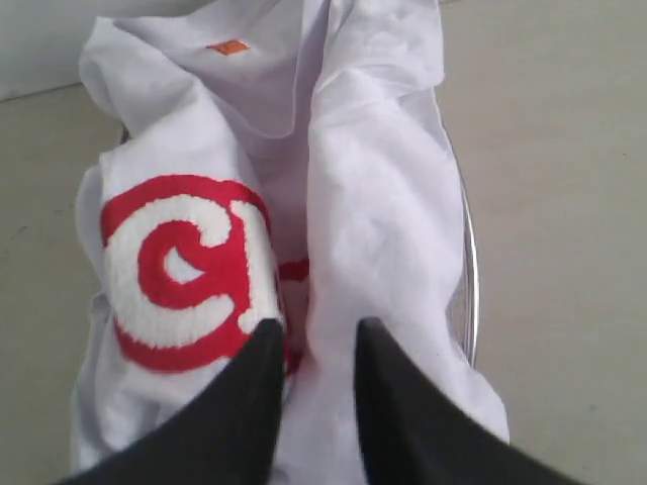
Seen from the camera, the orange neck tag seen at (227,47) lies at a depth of 31.8 cm.
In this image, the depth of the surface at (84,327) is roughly 36.4 cm.
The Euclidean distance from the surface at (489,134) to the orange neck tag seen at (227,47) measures 18.0 cm.
